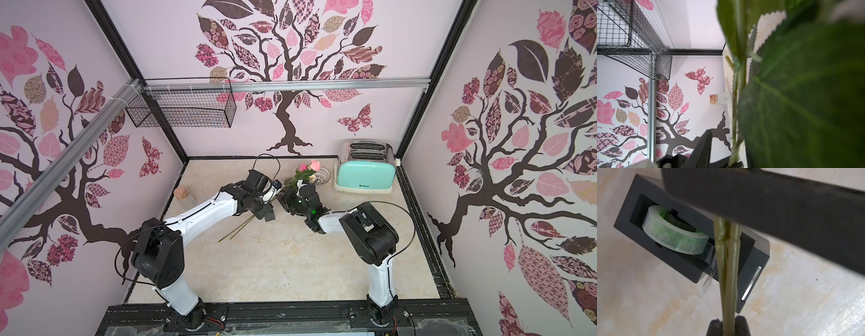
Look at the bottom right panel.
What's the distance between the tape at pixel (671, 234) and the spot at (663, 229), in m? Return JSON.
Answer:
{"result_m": 0.007}
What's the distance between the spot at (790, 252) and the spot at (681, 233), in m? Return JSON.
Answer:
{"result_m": 0.103}
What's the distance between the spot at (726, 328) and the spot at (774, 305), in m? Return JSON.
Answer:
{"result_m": 0.127}
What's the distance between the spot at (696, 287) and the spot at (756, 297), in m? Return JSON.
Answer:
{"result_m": 0.059}
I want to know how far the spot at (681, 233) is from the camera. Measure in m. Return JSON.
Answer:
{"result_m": 0.135}
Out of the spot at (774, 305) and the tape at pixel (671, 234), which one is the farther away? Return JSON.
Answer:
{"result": "spot at (774, 305)"}
